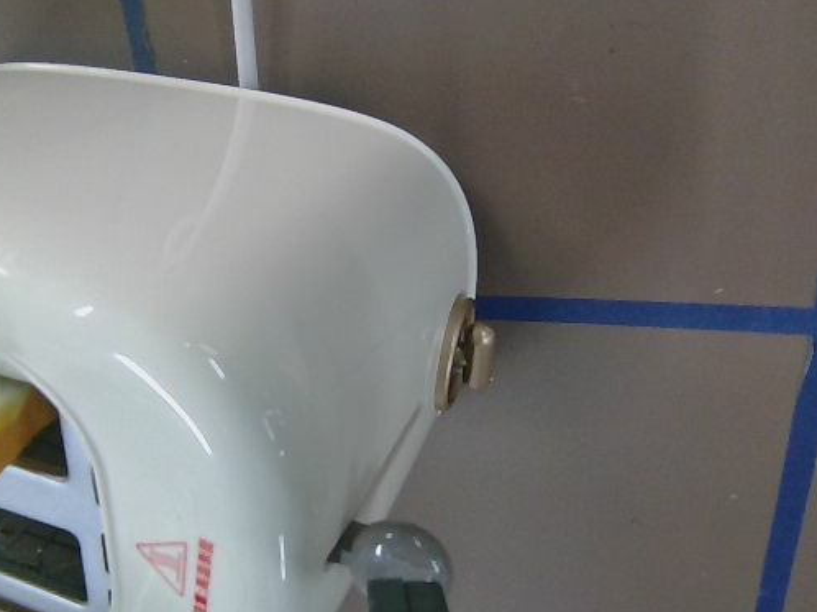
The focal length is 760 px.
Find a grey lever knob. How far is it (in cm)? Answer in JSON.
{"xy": [392, 550], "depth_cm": 16.8}
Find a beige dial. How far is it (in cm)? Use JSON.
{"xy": [463, 353], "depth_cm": 24.0}
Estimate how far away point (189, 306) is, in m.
0.154
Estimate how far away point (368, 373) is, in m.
0.186
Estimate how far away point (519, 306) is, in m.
0.289
